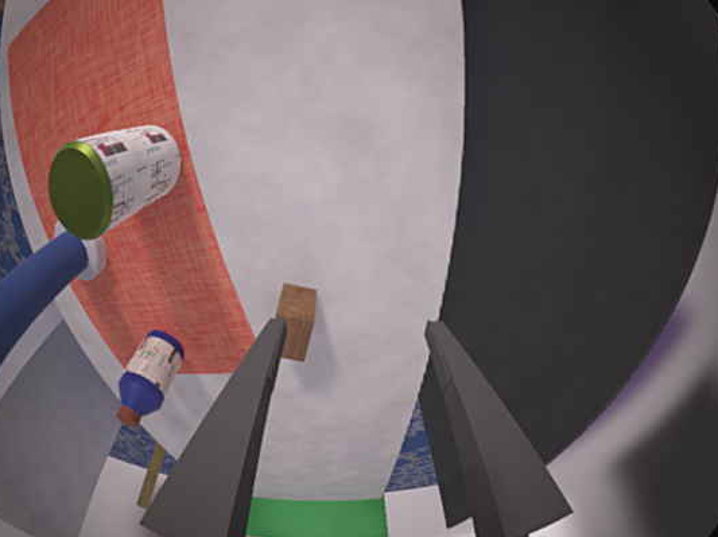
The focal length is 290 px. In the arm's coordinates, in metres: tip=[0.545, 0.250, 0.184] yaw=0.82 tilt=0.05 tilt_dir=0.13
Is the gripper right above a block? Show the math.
Block: at (297, 319)
Where the gripper would land: (344, 222)
Error right in the picture: about -0.044 m
Error up in the picture: about -0.073 m
Picture right, in the arm's axes = (cos(yaw), sin(yaw)) = (cos(0.82), sin(0.82)) = (0.682, 0.731)
Picture up, in the arm's axes = (-sin(yaw), cos(yaw)) = (-0.731, 0.682)
Move = error right * picture right + error up * picture up = -0.044 * (0.682, 0.731) + (-0.073) * (-0.731, 0.682) = (0.023, -0.082) m
Goal = tip + move = (0.545, 0.250) + (0.023, -0.082) = (0.568, 0.168) m
Distance to move = sqrt(0.023^2 + (-0.082)^2) = 0.085 m
Lined up (within 0.02 m)? 0.085 >= 0.02, so no
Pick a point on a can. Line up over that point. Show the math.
Can: at (111, 178)
Where the gripper would land: (344, 222)
Error right in the picture: about -0.154 m
Error up in the picture: about 0.075 m
Picture right, in the arm's axes = (cos(yaw), sin(yaw)) = (cos(0.82), sin(0.82)) = (0.682, 0.731)
Picture up, in the arm's axes = (-sin(yaw), cos(yaw)) = (-0.731, 0.682)
Move = error right * picture right + error up * picture up = -0.154 * (0.682, 0.731) + 0.075 * (-0.731, 0.682) = (-0.160, -0.061) m
Goal = tip + move = (0.545, 0.250) + (-0.160, -0.061) = (0.385, 0.189) m
Distance to move = sqrt((-0.160)^2 + (-0.061)^2) = 0.171 m
Lined up before the move (within 0.02 m)? 0.171 >= 0.02, so no
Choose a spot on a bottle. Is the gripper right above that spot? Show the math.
Bottle: at (148, 377)
Where the gripper would land: (344, 222)
Error right in the picture: about -0.230 m
Error up in the picture: about -0.158 m
Picture right, in the arm's axes = (cos(yaw), sin(yaw)) = (cos(0.82), sin(0.82)) = (0.682, 0.731)
Picture up, in the arm's axes = (-sin(yaw), cos(yaw)) = (-0.731, 0.682)
Move = error right * picture right + error up * picture up = -0.230 * (0.682, 0.731) + (-0.158) * (-0.731, 0.682) = (-0.041, -0.276) m
Goal = tip + move = (0.545, 0.250) + (-0.041, -0.276) = (0.504, -0.026) m
Distance to move = sqrt((-0.041)^2 + (-0.276)^2) = 0.279 m
Lined up (within 0.02 m)? 0.279 >= 0.02, so no
